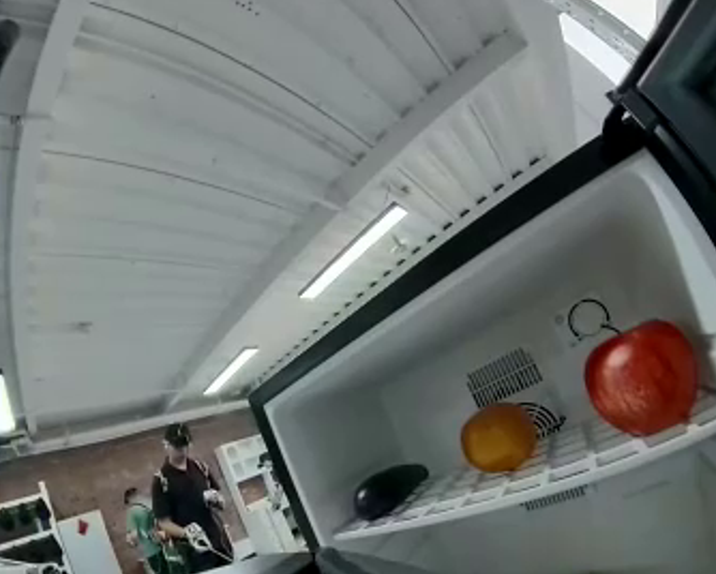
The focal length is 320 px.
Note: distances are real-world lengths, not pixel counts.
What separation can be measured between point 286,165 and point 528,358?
2.074 meters

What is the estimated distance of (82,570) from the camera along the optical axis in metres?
1.711

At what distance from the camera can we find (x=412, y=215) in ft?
10.877

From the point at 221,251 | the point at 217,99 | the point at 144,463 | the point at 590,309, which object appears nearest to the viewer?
the point at 590,309

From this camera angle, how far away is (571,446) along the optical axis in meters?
0.234

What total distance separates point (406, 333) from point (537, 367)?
7.80 inches

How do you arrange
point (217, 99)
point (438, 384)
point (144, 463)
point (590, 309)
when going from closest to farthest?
point (590, 309), point (438, 384), point (217, 99), point (144, 463)

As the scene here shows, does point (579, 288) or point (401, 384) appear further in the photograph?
point (401, 384)

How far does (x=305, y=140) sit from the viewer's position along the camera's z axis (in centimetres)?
204.4

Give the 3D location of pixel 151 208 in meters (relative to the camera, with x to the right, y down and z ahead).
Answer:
(-1.218, -0.540, 1.801)

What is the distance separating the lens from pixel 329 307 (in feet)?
13.462

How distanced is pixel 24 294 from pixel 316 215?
2094mm

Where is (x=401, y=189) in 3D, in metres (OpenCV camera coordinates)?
(0.375, -0.837, 2.880)

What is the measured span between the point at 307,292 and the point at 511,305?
2.659 metres

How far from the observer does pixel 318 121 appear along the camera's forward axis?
1969 mm

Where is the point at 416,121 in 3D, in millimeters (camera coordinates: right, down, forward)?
(393, -1105, 2181)

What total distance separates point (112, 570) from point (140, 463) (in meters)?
1.364

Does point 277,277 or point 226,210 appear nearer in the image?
point 226,210

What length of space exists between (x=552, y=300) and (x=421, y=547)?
1.132 ft

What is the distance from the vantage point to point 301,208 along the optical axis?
8.300ft

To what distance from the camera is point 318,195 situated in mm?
2325

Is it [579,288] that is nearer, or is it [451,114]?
[579,288]

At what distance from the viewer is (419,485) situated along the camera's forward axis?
1.047ft
